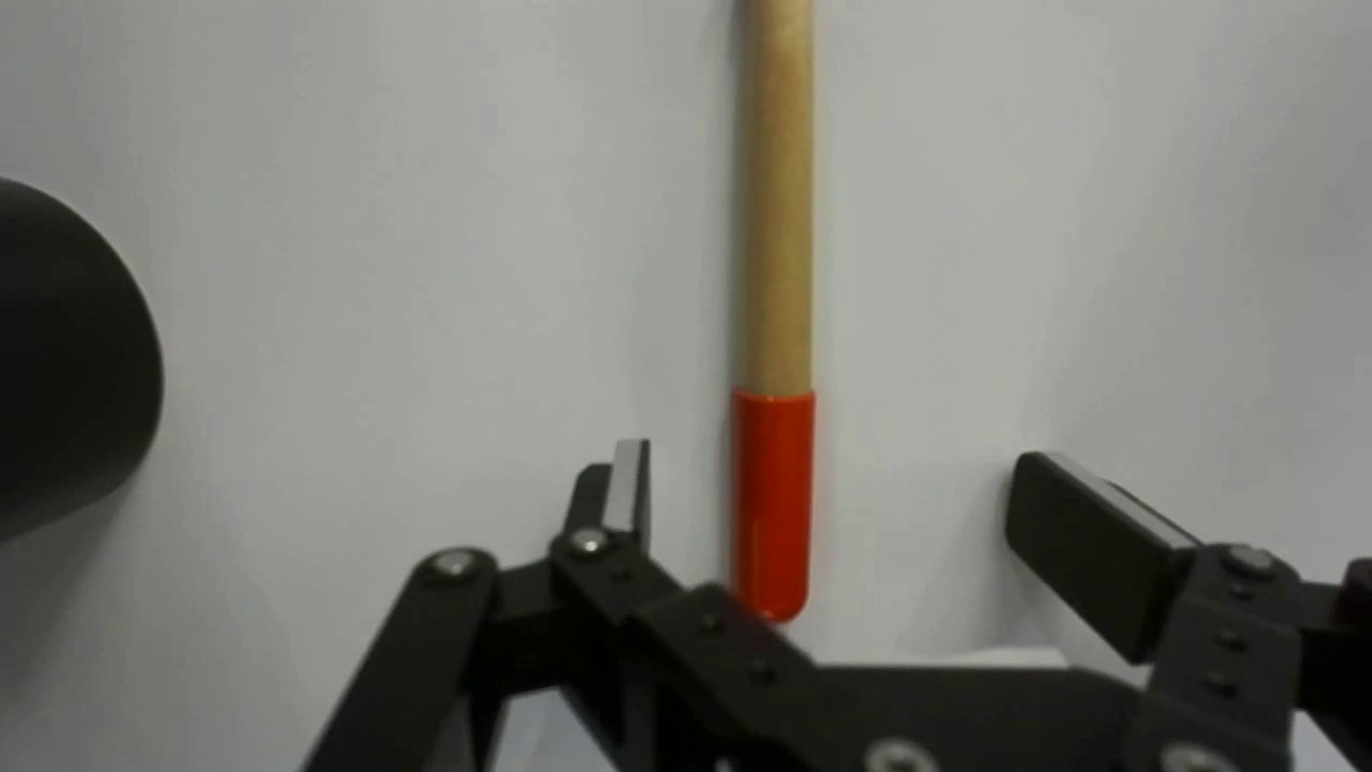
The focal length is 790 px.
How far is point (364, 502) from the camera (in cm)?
19.8
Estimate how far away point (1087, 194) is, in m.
0.16
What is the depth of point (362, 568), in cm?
20.2
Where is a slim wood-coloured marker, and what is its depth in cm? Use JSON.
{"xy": [774, 398], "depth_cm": 16.2}
